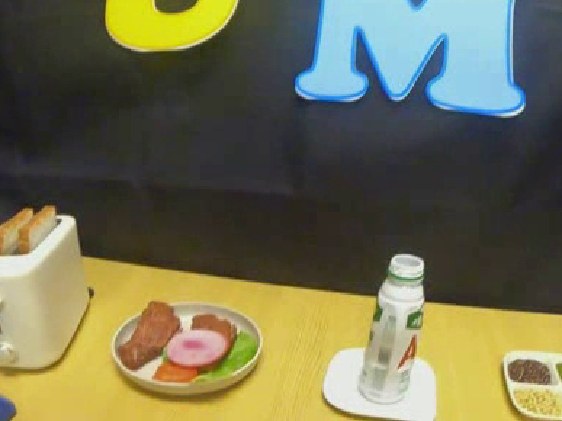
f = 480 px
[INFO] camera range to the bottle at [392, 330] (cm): 49
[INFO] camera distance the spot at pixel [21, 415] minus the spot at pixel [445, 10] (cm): -19
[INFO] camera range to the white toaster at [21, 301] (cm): 52
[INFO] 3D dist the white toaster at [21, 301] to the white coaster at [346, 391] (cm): 42
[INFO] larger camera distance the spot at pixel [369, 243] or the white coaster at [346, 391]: spot at pixel [369, 243]
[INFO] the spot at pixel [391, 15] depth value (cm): 67
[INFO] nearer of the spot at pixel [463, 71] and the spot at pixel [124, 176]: spot at pixel [463, 71]
